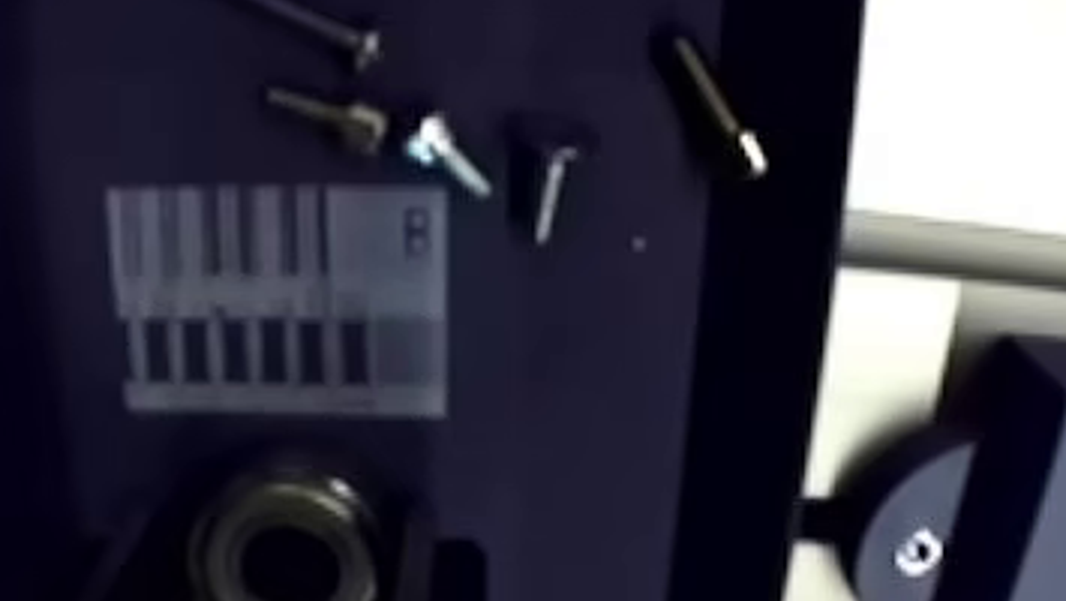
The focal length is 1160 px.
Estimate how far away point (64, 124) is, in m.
0.154
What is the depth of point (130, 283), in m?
0.165
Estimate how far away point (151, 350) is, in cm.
17.1
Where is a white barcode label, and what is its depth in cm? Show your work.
Pixel: (277, 277)
Endpoints: (115, 300), (445, 300)
Apparent span = 445 - 115 = 330 px
Physical span ≈ 5.0 cm
Distance = focal length * physical span / apparent span = 1160 * 5.0 / 330 = 17.6 cm
